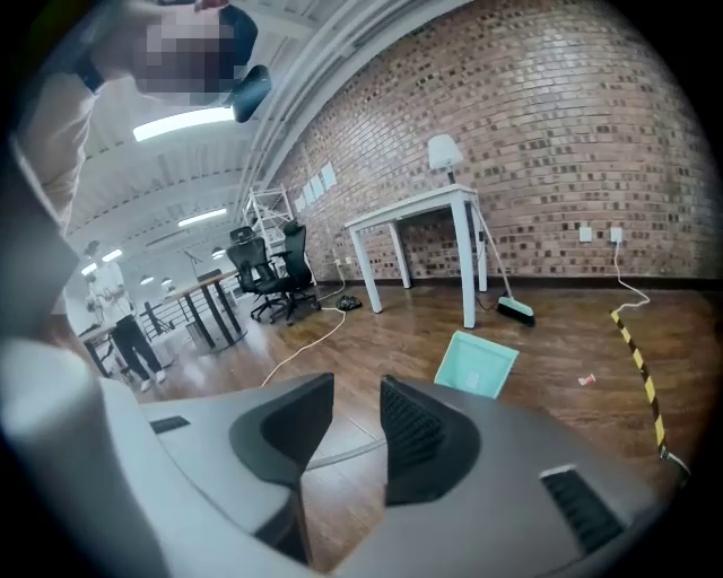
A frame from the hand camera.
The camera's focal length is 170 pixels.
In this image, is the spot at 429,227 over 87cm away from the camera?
Yep.
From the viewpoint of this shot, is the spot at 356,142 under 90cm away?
Nope.
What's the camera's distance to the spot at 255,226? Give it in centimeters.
258.7cm.
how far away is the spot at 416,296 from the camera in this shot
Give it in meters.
1.454m.
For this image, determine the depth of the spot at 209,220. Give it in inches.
154.0in.
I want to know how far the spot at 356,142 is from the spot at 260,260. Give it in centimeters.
176.7cm.
